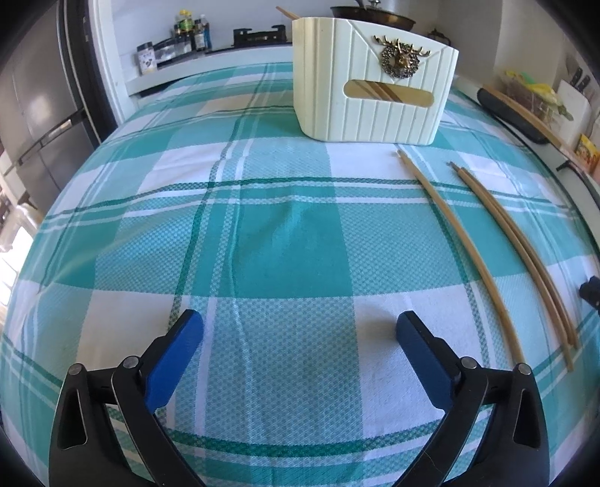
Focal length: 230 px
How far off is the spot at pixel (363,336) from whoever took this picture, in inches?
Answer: 4 in
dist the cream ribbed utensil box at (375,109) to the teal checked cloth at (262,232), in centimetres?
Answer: 16 cm
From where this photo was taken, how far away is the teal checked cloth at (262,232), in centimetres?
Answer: 14 cm
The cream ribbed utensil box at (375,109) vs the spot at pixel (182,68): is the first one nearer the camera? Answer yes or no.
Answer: yes
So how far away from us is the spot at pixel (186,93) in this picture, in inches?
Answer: 14 in
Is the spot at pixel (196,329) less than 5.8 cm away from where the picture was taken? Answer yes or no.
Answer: no
